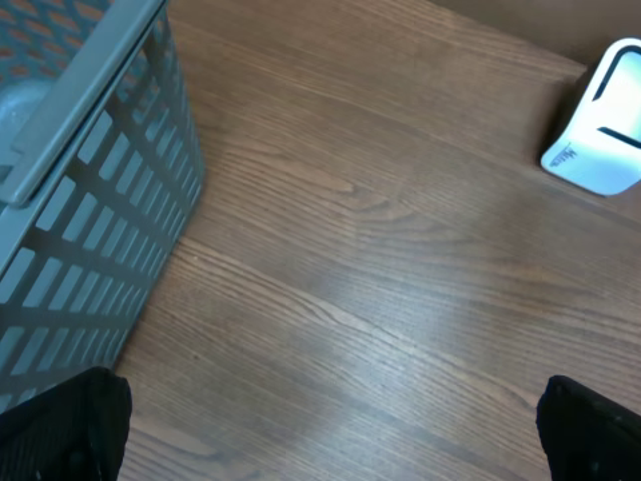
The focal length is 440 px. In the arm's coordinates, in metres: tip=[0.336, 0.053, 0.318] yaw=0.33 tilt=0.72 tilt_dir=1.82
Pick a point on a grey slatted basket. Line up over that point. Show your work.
Grey slatted basket: at (54, 166)
Spot straight below the gripper: (305, 366)
Gap right in the image ≈ -0.100 m
Gap up in the image ≈ 0.076 m
Image right, in the arm's axes = (cos(yaw), sin(yaw)) = (cos(0.33), sin(0.33)) = (0.946, 0.324)
Image up, in the arm's axes = (-sin(yaw), cos(yaw)) = (-0.324, 0.946)
Move = gap right * image right + gap up * image up = -0.100 * (0.946, 0.324) + 0.076 * (-0.324, 0.946) = (-0.119, 0.039) m
New position = tip + move = (0.336, 0.053) + (-0.119, 0.039) = (0.217, 0.092) m
Distance to move = sqrt((-0.119)^2 + 0.039^2) = 0.125 m
Lined up before moving (within 0.02 m)? 0.125 >= 0.02, so no
